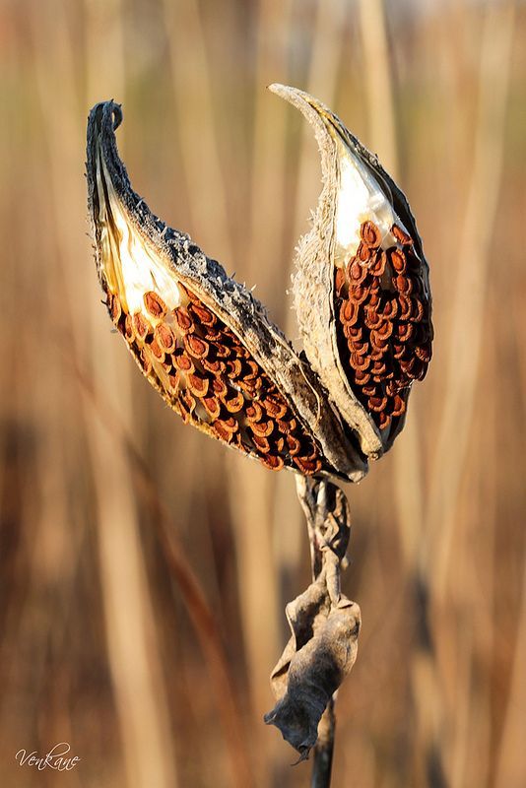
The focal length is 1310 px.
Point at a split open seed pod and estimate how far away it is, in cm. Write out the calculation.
Pixel: (205, 332)
Edges: (90, 116), (350, 480)
Size in pixels = √((350 − 90)² + (480 − 116)²) = 447 px
Actual size ≈ 9.5 cm
Distance = focal length × actual size ÷ size in pixels = 1310 × 9.5 ÷ 447 = 27.8 cm
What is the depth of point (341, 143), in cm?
27.7
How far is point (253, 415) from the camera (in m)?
0.282
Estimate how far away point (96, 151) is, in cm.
27.4
